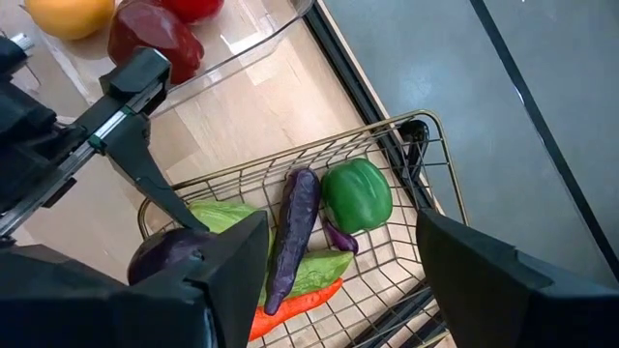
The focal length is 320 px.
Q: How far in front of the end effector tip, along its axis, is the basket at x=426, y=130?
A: 298 mm
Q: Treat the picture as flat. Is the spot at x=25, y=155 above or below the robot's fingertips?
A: above
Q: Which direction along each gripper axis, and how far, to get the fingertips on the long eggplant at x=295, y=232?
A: 25 mm to the left, 124 mm down and 201 mm forward
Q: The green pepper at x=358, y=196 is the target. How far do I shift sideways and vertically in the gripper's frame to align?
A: 42 mm to the right and 88 mm down
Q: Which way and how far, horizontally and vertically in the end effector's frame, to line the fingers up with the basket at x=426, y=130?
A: 138 mm to the right and 35 mm down
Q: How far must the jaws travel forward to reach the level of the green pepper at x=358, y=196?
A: 214 mm
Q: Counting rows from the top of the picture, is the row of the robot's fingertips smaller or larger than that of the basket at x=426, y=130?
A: larger
